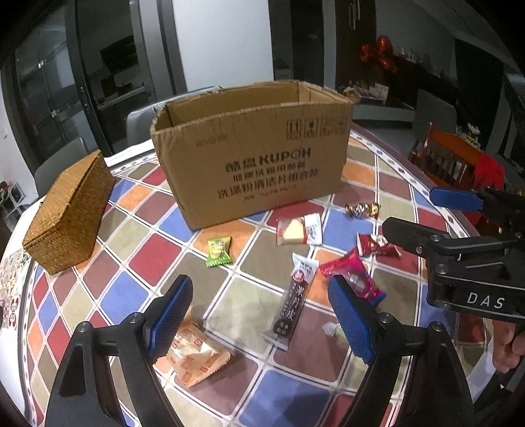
Is it true or false that the long dark bar lies on the side of the orange biscuit pack opposite the right? Format: JSON
Answer: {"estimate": "false"}
Turn this picture upside down. Is the red wrapper then on the left or right of the green candy at column 218, row 251? Format: JSON
Answer: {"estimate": "left"}
If this image were projected onto a thin screen and watched from in front of the screen, would the green candy at column 218, row 251 appear to the left or right of the red wrapper? Format: JSON
Answer: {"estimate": "left"}
With x increasing to the right across the image, is the x-coordinate of the orange biscuit pack greater than that of the long dark bar? Format: JSON
Answer: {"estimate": "no"}
At a constant speed, which of the green candy at column 218, row 251 or the orange biscuit pack would the camera reach sooner if heading straight for it? Format: JSON
Answer: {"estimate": "the orange biscuit pack"}
